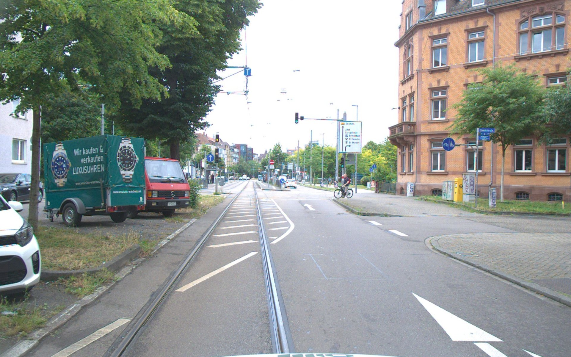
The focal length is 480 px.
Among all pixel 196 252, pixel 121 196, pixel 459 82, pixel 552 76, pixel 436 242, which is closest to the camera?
pixel 196 252

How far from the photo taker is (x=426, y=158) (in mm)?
36469

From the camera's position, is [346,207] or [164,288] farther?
[346,207]

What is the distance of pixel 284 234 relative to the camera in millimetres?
12811

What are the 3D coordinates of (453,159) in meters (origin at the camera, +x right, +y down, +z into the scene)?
(11.95, -1.09, 35.07)

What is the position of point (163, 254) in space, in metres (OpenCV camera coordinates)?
(-2.46, 1.45, 9.31)

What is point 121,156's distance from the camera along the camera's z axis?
42.2 feet

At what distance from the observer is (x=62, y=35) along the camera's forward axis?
25.3 ft

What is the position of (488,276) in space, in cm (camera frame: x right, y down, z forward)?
(327, 158, 792)

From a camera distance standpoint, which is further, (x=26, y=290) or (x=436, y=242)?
(x=436, y=242)

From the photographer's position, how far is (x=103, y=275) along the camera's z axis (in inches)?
259

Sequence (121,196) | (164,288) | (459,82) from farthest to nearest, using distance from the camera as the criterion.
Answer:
1. (459,82)
2. (121,196)
3. (164,288)

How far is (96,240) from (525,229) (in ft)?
43.7

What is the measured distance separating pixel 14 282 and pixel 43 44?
403cm

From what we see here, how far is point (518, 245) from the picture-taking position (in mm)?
11142

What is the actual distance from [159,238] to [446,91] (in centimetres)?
2918

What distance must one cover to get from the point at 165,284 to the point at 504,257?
657 centimetres

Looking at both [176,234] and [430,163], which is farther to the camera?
[430,163]

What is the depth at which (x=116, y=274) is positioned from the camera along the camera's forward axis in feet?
22.3

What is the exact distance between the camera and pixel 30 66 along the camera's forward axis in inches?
319

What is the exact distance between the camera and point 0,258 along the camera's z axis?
5265mm

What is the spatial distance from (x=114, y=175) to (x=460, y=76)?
94.4ft

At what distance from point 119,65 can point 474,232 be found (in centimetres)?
1126
